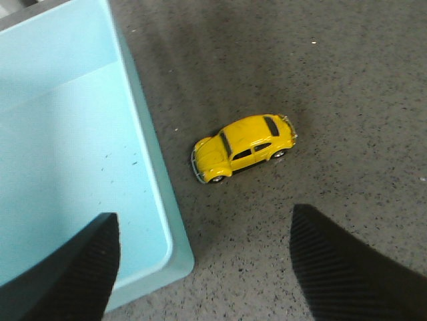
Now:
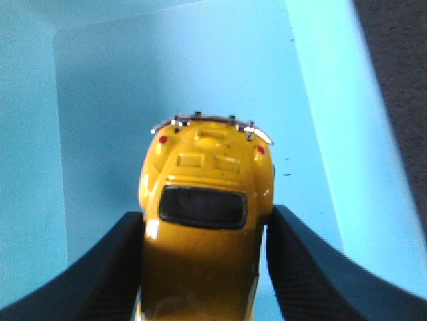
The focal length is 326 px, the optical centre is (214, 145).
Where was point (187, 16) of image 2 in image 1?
[72, 85]
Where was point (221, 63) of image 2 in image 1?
[94, 105]
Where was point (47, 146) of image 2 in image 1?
out of view
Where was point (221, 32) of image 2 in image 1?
[93, 88]
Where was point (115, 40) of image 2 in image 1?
[26, 110]
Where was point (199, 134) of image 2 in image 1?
moved
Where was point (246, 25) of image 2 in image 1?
[109, 80]
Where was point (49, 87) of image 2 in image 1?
out of view
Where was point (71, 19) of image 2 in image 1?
out of view
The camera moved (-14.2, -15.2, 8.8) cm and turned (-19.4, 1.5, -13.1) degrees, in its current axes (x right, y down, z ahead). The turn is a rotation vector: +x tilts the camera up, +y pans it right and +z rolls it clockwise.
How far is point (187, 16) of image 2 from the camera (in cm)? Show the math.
Match in image 1: (72, 85)
Lens distortion: small
Corrected for the turn = (72, 85) rotated by (19.4, -1.5, 13.1) degrees = (73, -82)
Parallax in x = 73 - 187 = -114 px
Pixels from centre = 73 - 214 = -141 px
Depth = (focal length × move right - pixels from centre × move ahead) / parallax = (326 × (-14.2) - (-141) × 8.8) / (-114) = (-4629.2 - (-1240.8)) / (-114) = -3388.4 / (-114) = 29.7 cm
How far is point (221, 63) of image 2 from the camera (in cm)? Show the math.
Match in image 1: (94, 105)
Lens distortion: small
Corrected for the turn = (94, 105) rotated by (19.4, -1.5, 13.1) degrees = (96, -50)
Parallax in x = 96 - 221 = -125 px
Pixels from centre = 96 - 214 = -118 px
Depth = (focal length × move right - pixels from centre × move ahead) / parallax = (326 × (-14.2) - (-118) × 8.8) / (-125) = (-4629.2 - (-1038.4)) / (-125) = -3590.8 / (-125) = 28.7 cm
